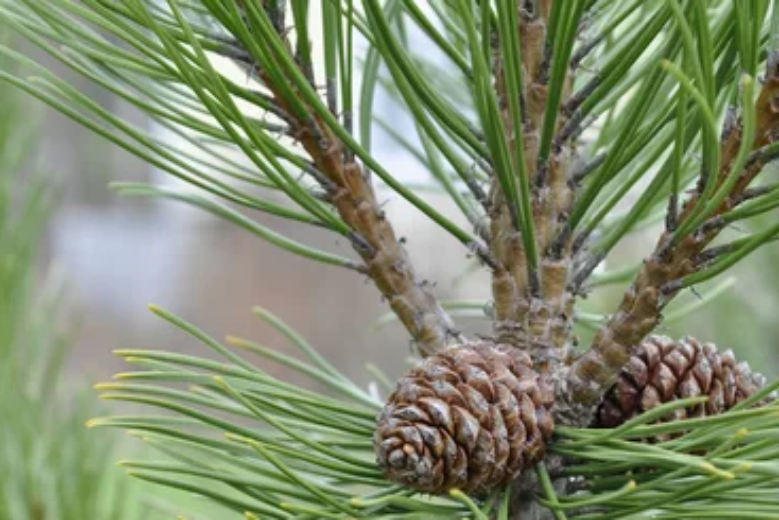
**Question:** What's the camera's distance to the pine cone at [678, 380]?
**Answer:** 60.8 cm

